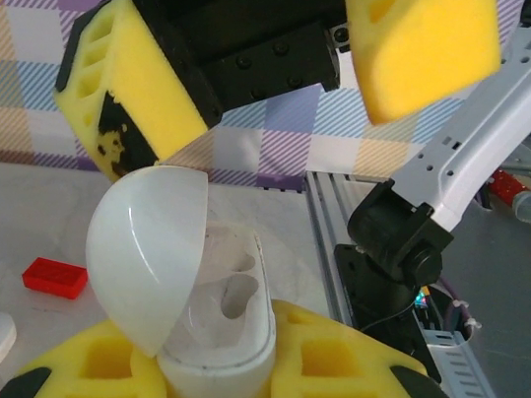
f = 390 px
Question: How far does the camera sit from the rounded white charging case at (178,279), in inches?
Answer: 2.3 in

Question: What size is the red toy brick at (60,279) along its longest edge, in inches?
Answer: 2.7 in

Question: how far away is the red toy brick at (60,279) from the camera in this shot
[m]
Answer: 0.430 m

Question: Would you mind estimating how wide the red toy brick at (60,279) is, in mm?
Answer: 34 mm

